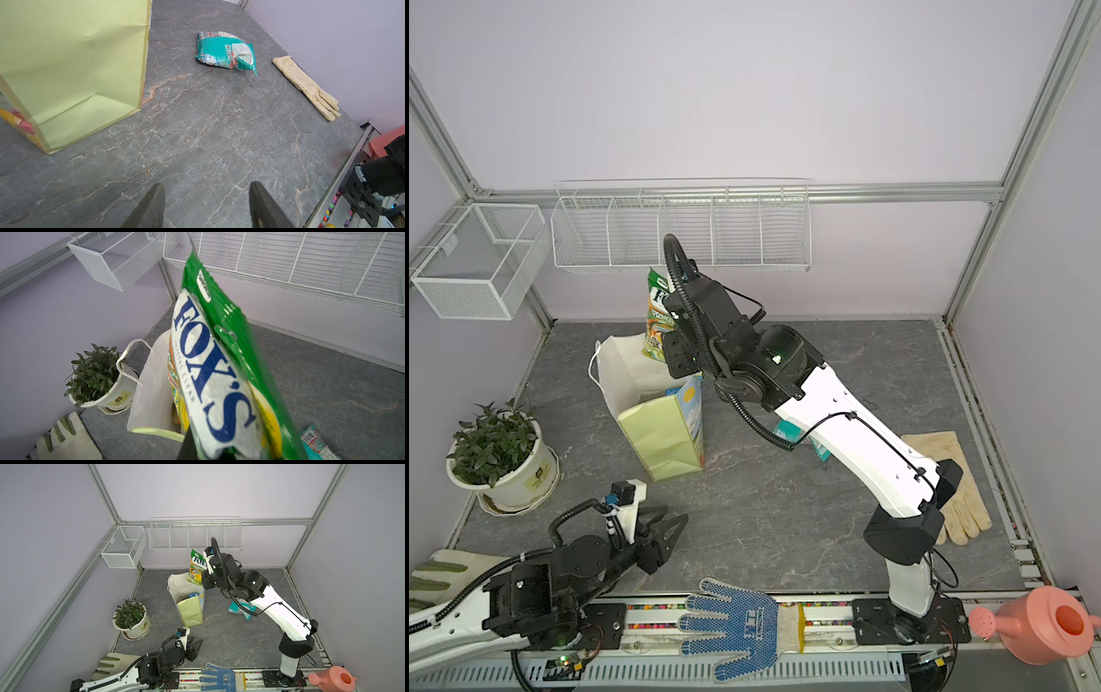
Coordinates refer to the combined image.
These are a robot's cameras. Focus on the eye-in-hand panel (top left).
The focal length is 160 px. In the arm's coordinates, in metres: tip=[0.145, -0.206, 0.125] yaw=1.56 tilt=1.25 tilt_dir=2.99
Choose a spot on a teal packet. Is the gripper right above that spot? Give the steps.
Teal packet: at (224, 54)
Going straight down, the gripper lands at: (159, 225)
Error right in the picture ≈ 0.088 m
Error up in the picture ≈ 0.303 m
Picture right, in the arm's axes = (cos(yaw), sin(yaw)) = (cos(1.56), sin(1.56)) = (0.011, 1.000)
Picture up, in the arm's axes = (-sin(yaw), cos(yaw)) = (-1.000, 0.011)
Move = error right × picture right + error up × picture up = 0.088 × (0.011, 1.000) + 0.303 × (-1.000, 0.011) = (-0.302, 0.091) m
Target = tip + move = (0.145, -0.206) + (-0.302, 0.091) = (-0.157, -0.115) m
Distance to move = √((-0.302)² + 0.091²) = 0.315 m
Lined up (within 0.02 m)? 0.315 ≥ 0.02, so no
